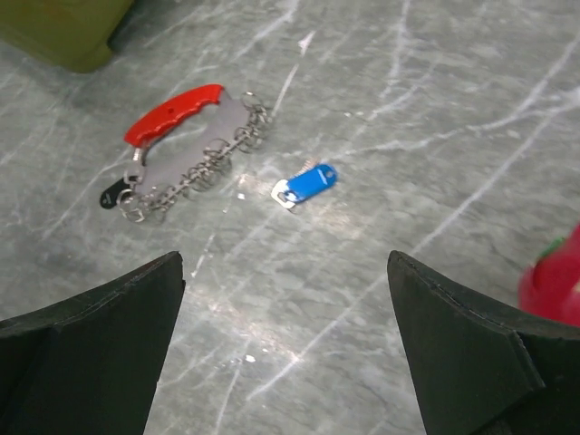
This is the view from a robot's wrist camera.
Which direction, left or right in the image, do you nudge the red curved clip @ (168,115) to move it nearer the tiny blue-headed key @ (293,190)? right
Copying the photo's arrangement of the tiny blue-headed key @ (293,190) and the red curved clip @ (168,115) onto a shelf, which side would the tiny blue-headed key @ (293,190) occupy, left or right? right
